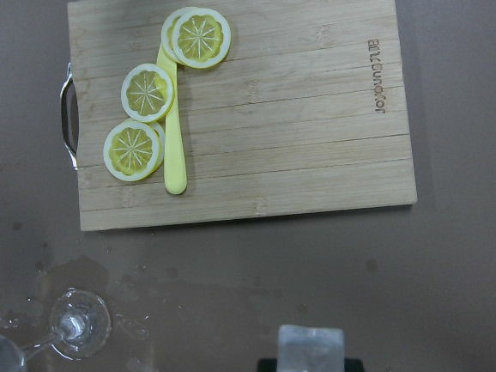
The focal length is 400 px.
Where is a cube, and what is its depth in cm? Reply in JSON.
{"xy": [311, 347], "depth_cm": 14.9}
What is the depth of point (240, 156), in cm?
38.3
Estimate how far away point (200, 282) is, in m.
0.398
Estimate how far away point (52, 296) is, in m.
0.418
